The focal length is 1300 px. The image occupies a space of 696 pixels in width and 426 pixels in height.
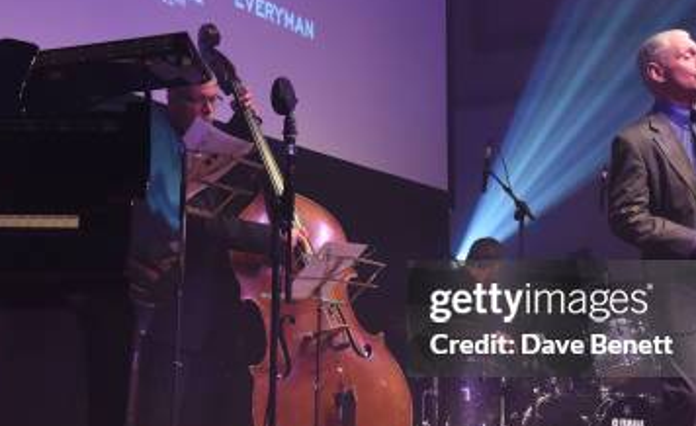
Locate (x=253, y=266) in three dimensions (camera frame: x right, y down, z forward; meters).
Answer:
(-0.37, 0.21, 5.14)

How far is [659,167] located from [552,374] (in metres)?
2.16

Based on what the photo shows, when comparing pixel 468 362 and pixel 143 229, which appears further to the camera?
pixel 468 362

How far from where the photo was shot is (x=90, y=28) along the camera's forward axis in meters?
5.19

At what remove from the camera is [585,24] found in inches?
340

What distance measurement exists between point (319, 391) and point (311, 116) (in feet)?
6.33

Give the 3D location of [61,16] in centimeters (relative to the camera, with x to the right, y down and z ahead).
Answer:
(-111, -76, 502)

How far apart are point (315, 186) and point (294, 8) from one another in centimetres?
107

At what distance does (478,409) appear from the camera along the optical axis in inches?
263

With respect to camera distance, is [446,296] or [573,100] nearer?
[446,296]

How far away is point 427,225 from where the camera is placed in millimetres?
8543

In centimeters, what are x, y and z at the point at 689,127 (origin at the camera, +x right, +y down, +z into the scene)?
(120, -30, 464)

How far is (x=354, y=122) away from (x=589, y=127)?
6.67ft

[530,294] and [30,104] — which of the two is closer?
[30,104]

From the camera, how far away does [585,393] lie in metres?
6.62

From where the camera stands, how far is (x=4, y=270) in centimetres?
283

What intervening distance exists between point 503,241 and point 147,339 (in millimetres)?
4506

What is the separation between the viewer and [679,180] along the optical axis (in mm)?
4569

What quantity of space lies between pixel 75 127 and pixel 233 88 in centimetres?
194

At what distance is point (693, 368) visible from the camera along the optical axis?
14.3ft

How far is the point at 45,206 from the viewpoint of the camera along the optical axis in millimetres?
2993

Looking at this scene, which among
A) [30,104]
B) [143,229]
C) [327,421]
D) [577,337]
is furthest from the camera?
[577,337]

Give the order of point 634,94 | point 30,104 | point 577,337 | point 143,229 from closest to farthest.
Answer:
point 143,229 → point 30,104 → point 577,337 → point 634,94
